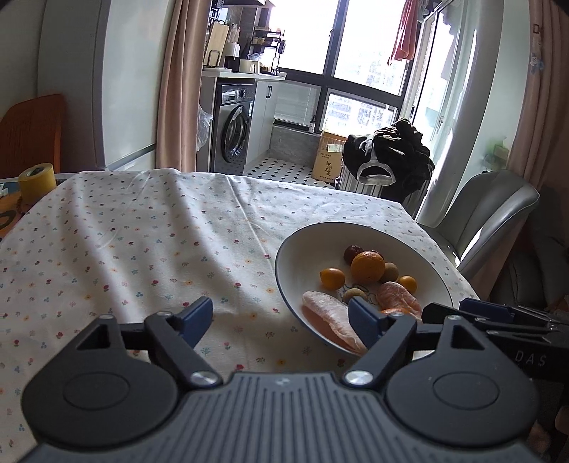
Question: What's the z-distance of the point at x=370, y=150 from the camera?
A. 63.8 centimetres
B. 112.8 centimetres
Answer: B

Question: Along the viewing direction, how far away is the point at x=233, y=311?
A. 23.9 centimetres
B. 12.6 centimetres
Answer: A

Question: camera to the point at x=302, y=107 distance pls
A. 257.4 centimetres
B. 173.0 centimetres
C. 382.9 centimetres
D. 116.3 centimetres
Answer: A

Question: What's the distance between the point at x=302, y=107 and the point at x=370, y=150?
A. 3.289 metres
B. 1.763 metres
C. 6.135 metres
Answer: B

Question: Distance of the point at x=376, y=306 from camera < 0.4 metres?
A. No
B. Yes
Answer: B

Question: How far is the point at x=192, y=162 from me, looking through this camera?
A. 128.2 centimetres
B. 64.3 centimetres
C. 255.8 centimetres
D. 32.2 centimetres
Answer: A

